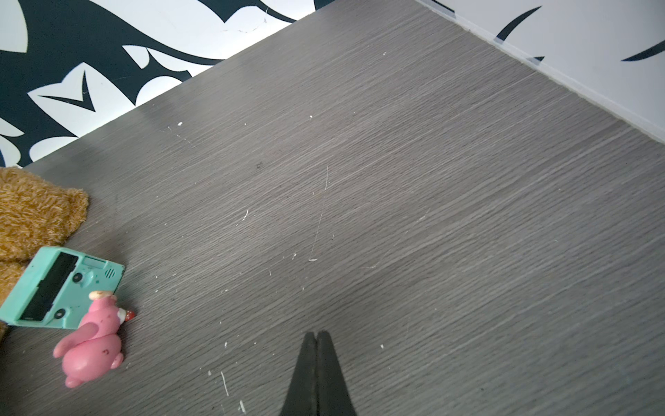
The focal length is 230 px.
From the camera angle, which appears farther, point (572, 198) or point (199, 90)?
point (199, 90)

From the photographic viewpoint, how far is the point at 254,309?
0.655 ft

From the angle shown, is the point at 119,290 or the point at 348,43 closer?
the point at 119,290

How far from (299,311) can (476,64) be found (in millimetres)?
315

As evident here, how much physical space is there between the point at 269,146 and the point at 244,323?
0.186 metres

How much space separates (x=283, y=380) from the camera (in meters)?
0.170

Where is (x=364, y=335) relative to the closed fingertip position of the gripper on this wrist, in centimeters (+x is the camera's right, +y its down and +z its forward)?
(3.6, 3.6, 7.7)

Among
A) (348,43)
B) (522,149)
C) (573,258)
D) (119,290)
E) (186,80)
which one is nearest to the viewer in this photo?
(573,258)

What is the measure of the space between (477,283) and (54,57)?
621 millimetres

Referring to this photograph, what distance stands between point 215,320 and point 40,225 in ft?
0.805

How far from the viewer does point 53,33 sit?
343mm

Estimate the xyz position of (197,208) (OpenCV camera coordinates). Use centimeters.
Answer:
(-13.8, -0.1, 26.9)

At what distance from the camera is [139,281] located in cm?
24.1

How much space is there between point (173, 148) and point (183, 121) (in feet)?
0.170

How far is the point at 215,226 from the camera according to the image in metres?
0.251

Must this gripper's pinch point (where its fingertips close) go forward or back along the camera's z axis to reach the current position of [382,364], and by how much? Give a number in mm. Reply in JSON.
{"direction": "forward", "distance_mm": 66}

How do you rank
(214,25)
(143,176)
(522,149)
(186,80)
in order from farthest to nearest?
(186,80)
(214,25)
(143,176)
(522,149)

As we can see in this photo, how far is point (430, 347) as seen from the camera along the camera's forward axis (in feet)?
0.519

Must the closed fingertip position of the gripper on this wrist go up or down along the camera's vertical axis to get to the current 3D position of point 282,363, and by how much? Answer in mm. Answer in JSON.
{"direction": "down", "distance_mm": 58}

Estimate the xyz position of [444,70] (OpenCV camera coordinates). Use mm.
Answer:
(150, -154, 275)

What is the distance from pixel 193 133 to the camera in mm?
339

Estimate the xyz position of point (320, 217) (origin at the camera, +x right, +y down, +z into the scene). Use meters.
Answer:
(0.002, 0.007, 0.224)

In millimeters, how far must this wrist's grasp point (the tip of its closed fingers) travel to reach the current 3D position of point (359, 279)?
102

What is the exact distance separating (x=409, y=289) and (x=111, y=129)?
51.4 cm

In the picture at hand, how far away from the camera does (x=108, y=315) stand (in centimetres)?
20.3

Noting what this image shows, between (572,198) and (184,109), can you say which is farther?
(184,109)

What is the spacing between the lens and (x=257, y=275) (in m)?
0.213
